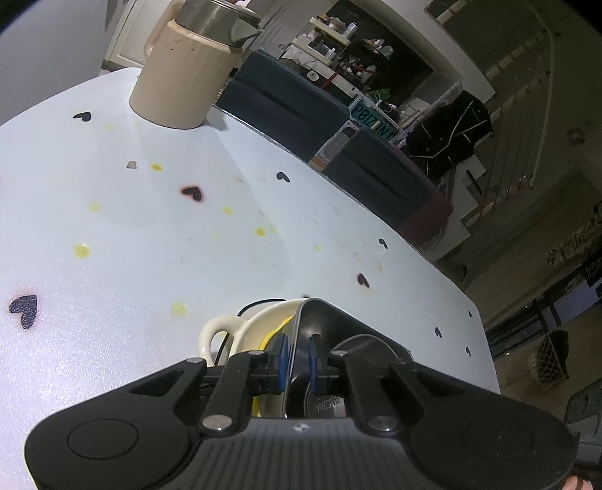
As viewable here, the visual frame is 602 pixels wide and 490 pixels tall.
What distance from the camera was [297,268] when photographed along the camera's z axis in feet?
1.23

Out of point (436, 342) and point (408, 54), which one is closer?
point (436, 342)

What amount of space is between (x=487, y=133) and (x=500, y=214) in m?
1.02

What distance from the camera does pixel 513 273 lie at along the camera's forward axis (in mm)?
2378

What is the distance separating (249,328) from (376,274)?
0.35m

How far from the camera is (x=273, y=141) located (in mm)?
537

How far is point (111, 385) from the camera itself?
16.8 cm

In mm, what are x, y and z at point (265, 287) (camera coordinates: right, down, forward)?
(-41, 14, 324)

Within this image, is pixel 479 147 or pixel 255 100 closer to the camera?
pixel 255 100

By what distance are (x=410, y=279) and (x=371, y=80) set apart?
185.7 cm

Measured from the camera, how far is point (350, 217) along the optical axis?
55.9 centimetres

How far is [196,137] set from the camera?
1.300 ft

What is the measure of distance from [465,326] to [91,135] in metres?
0.90

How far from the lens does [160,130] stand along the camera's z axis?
0.35 m

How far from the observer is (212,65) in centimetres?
30.2

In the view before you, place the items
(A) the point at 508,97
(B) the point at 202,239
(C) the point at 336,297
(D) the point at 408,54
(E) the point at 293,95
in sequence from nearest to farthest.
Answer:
1. (B) the point at 202,239
2. (C) the point at 336,297
3. (E) the point at 293,95
4. (A) the point at 508,97
5. (D) the point at 408,54

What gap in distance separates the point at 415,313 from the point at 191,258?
1.402 ft

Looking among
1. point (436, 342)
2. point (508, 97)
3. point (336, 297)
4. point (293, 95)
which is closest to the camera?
point (336, 297)

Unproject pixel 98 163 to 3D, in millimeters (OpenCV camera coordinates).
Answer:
(-243, -134, 253)

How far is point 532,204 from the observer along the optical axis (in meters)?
2.07

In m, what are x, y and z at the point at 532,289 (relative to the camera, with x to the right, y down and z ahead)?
(2.303, 0.145, 2.106)

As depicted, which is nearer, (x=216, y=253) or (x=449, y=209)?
(x=216, y=253)

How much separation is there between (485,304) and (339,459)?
3.22 m
